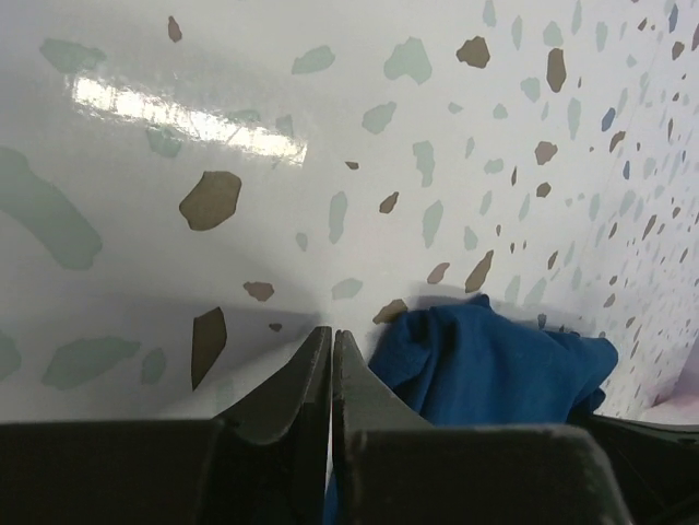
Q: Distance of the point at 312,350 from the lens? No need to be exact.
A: 12 cm
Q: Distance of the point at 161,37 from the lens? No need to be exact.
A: 10 cm
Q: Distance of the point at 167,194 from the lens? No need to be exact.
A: 11 cm
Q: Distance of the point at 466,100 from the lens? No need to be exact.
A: 17 cm
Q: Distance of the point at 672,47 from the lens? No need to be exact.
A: 27 cm
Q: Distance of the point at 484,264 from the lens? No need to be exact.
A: 21 cm
